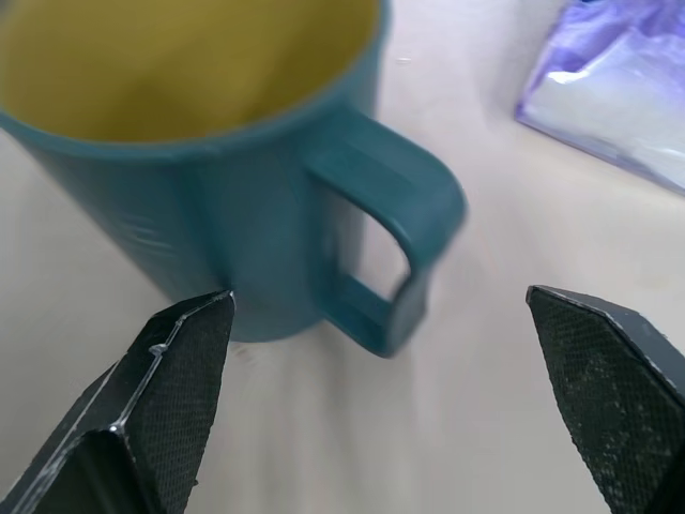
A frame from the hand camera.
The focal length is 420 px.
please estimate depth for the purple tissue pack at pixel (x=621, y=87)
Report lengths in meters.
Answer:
0.163 m
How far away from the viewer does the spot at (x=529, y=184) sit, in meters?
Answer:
0.164 m
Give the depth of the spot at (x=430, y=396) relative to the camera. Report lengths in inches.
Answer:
4.9 in
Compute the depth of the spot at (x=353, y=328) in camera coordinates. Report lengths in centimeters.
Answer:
12.9 cm
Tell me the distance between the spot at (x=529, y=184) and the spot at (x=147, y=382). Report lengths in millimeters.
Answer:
153 mm
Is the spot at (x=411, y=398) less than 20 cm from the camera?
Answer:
Yes
